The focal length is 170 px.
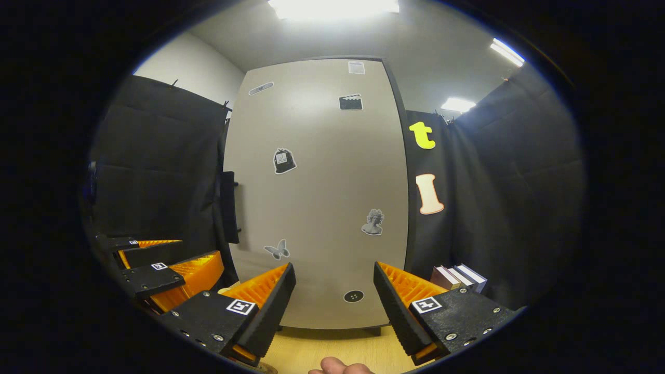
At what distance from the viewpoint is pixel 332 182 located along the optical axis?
0.294m

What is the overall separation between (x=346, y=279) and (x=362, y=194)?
197 millimetres

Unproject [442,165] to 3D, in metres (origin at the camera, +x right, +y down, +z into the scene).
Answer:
(0.880, -0.230, 1.126)

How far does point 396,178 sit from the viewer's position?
0.285m

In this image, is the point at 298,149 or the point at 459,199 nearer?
the point at 298,149

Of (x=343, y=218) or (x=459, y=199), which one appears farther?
(x=459, y=199)

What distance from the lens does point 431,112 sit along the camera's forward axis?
1.422 meters

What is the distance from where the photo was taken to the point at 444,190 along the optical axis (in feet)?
3.425

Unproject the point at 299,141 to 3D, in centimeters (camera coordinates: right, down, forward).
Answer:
(-6.4, -10.7, 29.8)

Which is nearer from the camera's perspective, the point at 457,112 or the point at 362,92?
the point at 362,92

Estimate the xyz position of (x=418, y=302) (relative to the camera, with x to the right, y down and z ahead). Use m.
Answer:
(0.048, 0.071, 0.064)

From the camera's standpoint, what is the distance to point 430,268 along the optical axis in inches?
35.16

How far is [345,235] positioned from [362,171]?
134 millimetres

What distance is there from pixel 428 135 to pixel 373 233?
56.21 inches

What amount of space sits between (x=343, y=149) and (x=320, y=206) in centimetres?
12.5

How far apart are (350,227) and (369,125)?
0.221 meters

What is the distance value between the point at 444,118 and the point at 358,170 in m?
1.778

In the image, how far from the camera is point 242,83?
305mm

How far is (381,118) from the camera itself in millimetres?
293

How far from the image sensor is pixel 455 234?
2.997 feet

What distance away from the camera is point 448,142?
121.1cm
